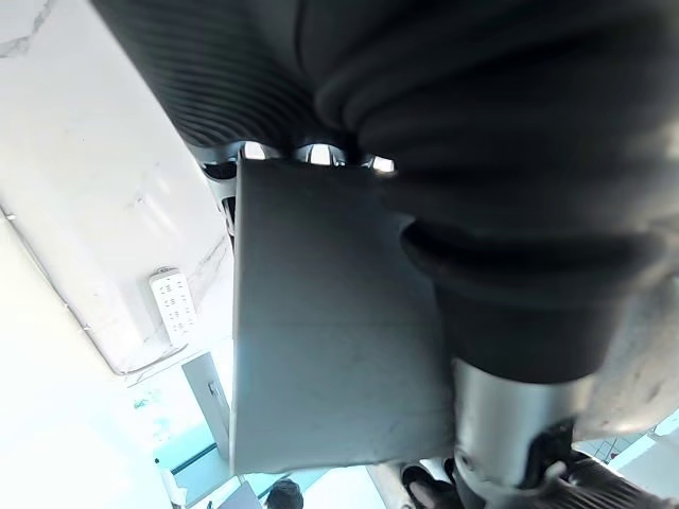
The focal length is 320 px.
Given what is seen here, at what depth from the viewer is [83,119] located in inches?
18.81

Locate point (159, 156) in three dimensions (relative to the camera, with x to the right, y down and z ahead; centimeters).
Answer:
(-33.3, -19.0, 57.0)

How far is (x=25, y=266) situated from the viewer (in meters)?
0.538

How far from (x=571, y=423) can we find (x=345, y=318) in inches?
2.14

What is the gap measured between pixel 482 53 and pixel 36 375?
69.2 cm

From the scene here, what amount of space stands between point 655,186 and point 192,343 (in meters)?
0.989

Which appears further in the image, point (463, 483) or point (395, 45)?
point (463, 483)

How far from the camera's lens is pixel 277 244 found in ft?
0.246

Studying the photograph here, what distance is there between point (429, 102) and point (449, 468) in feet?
0.603

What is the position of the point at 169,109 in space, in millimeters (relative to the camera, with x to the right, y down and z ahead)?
(-44, -38, 79)

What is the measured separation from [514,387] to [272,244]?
0.060 m

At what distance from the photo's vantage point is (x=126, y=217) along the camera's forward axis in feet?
1.950

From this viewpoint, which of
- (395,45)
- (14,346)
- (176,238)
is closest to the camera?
(395,45)

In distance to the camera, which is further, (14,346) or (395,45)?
(14,346)

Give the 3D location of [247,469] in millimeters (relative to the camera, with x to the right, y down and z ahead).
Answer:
(-24, 48, 76)

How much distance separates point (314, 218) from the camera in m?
0.076

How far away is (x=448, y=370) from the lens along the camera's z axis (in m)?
0.078

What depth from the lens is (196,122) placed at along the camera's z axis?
0.079 meters

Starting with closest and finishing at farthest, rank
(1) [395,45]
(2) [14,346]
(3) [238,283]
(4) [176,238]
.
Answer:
(1) [395,45] → (3) [238,283] → (2) [14,346] → (4) [176,238]

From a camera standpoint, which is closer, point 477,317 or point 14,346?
point 477,317

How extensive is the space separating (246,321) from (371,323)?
0.095 feet

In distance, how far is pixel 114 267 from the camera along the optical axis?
630mm

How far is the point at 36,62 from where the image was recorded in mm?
413
